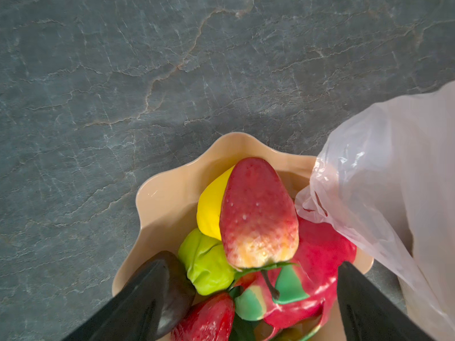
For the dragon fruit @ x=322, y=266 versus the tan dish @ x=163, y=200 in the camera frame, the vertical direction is down.
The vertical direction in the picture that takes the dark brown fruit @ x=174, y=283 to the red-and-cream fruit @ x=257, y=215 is up.
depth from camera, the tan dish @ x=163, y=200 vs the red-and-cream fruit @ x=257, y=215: farther
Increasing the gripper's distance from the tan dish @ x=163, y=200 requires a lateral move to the right.
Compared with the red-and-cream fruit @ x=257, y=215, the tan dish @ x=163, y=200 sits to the left in the photo.
